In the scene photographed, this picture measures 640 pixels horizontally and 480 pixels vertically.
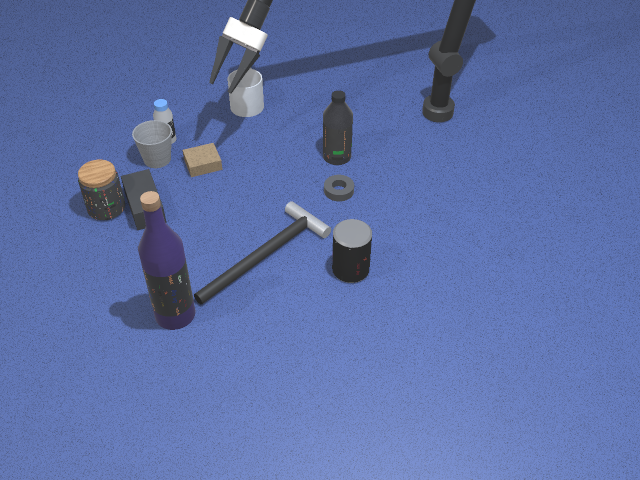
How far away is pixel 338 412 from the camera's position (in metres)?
1.284

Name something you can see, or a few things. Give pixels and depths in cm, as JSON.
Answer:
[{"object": "can", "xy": [351, 250], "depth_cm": 140.9}, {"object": "jar", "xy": [101, 189], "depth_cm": 153.2}]

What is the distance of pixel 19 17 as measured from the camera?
2.156 metres

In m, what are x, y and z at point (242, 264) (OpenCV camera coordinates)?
(-0.152, 0.048, 1.480)

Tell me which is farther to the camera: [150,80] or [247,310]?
[150,80]

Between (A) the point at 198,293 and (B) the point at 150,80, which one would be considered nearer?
(A) the point at 198,293

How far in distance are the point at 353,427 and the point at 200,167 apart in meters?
0.708

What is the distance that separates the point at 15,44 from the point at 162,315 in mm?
1102

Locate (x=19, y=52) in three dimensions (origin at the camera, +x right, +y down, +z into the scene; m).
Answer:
(-0.808, -0.504, 2.033)

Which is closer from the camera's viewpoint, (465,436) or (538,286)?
(465,436)

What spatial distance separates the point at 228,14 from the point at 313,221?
2.943 ft

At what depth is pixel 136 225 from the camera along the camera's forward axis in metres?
1.566

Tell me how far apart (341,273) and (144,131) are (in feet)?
1.935

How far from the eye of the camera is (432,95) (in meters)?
1.804

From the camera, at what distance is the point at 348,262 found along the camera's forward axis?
1434 mm

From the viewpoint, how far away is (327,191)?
1635 mm

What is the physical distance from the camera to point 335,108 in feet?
5.339

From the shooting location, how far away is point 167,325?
1.394 metres
